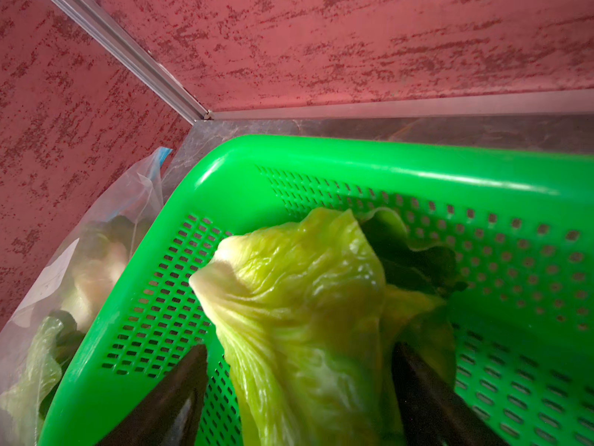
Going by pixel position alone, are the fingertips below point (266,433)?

nope

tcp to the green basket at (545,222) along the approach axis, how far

0.5 in

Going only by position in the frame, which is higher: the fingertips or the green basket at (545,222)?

the green basket at (545,222)

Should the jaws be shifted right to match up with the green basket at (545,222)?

yep

